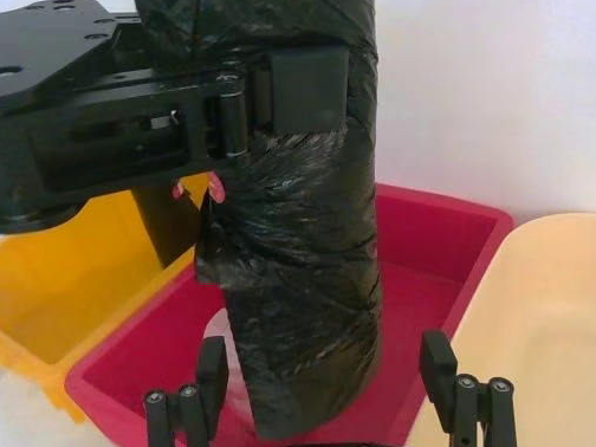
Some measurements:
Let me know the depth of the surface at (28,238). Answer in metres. Roughly 0.398 metres.
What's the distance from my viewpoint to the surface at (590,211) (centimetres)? Roughly 30.3 centimetres.
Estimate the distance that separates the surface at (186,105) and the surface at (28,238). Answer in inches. Roughly 14.6 inches.
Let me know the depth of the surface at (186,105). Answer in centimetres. Roughly 9.3 centimetres.
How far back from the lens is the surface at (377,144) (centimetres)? Roughly 36.3 centimetres.
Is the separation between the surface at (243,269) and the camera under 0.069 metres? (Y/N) N.
